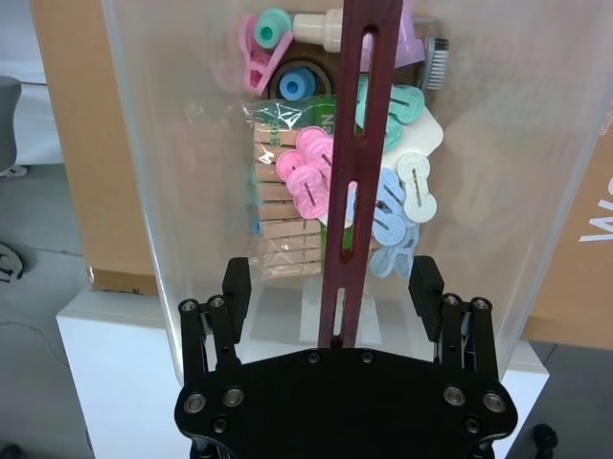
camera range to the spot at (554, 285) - 36.6 cm
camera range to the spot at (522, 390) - 38.7 cm
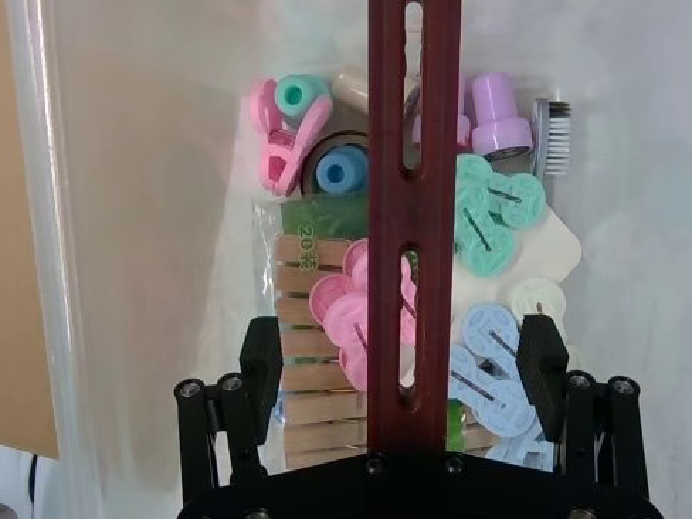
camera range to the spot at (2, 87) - 31.5 cm
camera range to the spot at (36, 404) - 35.1 cm
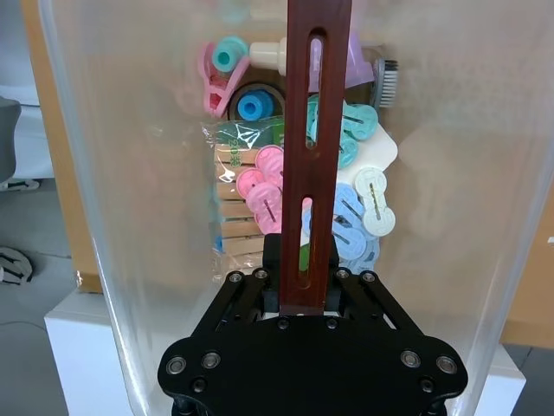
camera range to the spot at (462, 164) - 27.9 cm
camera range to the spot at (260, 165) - 27.2 cm
